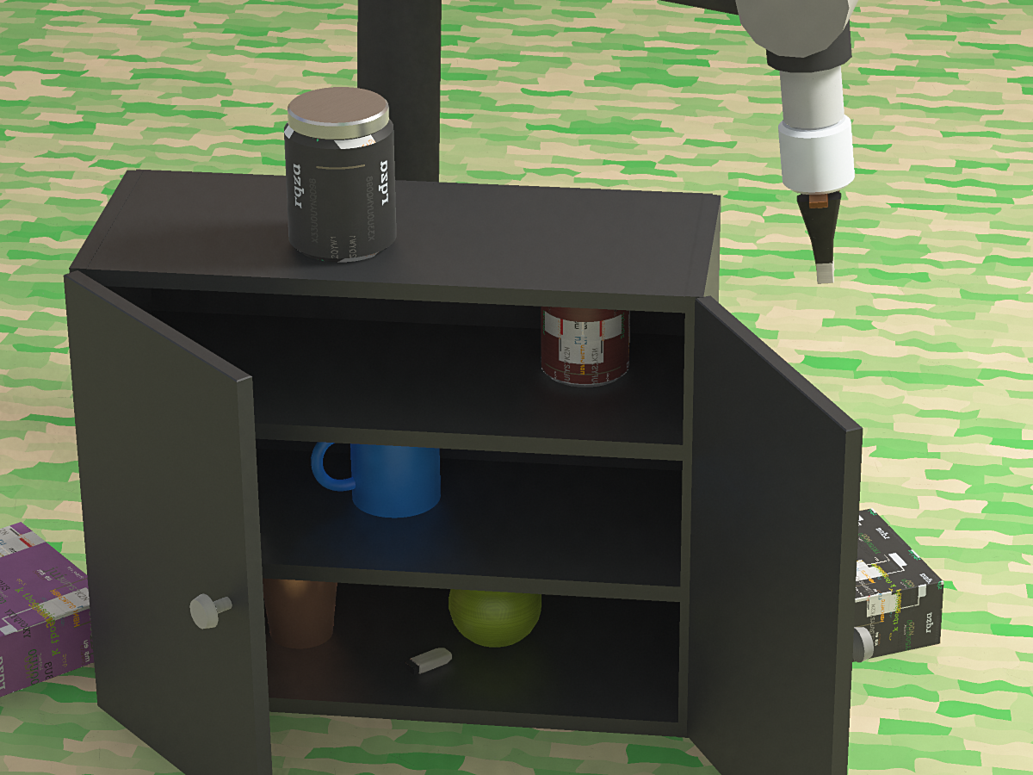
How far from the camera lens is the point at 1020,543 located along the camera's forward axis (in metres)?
3.00

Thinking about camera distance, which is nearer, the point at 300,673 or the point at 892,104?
the point at 300,673

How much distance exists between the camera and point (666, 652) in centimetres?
281.0

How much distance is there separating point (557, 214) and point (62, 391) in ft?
2.67

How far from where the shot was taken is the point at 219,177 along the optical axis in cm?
274.9

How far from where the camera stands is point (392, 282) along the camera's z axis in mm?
2557

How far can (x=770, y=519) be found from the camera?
2.48 meters

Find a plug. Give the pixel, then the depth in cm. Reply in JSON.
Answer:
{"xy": [428, 660], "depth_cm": 278.2}

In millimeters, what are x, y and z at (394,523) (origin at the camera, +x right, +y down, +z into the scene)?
(-104, 116, 2749)

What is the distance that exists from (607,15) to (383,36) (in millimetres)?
1374

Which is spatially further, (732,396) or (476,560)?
(476,560)

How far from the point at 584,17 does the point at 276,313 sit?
1544 mm

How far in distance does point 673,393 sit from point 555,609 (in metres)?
0.30

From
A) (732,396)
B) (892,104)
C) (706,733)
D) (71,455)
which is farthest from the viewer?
(892,104)

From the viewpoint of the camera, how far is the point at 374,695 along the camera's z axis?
2.75 meters

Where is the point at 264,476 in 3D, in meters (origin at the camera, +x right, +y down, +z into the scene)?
(-0.221, 0.078, 2.826)

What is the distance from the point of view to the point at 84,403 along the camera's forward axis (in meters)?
2.61

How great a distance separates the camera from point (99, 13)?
429.3 centimetres
